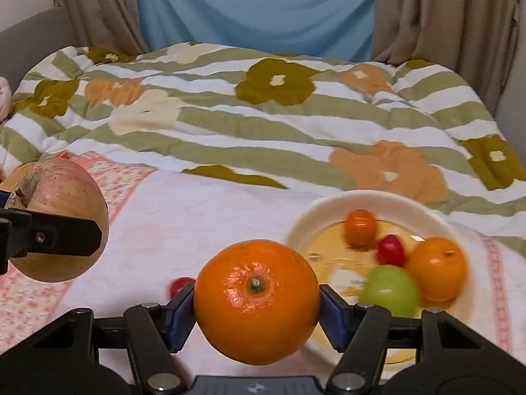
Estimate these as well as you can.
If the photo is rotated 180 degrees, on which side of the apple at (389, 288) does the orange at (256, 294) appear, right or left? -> right
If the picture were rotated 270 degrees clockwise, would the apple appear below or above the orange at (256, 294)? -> above
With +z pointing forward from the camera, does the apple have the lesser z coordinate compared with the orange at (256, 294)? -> no
